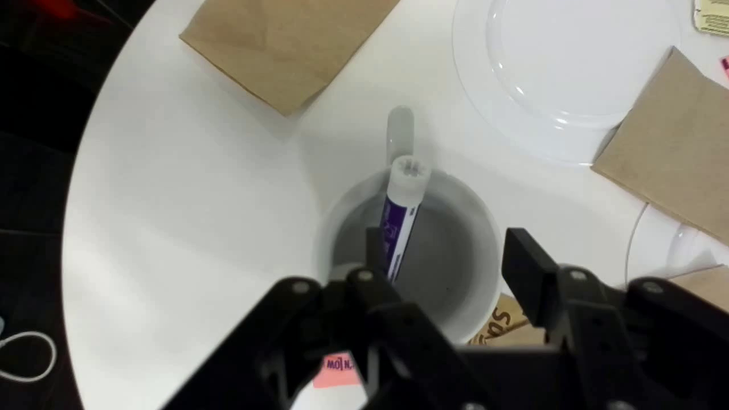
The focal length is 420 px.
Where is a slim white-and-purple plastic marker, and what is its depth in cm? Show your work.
Position in the image: (408, 171)
Edges: (382, 213), (414, 222)
Size in the image = √((414 − 382)² + (222 − 213)²) = 33 px
Actual size ≈ 1.6 cm
Depth = focal length × actual size / size in the image = 420 × 1.6 / 33 = 20.4 cm
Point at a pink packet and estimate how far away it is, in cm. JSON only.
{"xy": [338, 373], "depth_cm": 27.8}
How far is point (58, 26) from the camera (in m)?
1.115
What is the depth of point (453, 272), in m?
0.254
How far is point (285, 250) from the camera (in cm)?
29.6
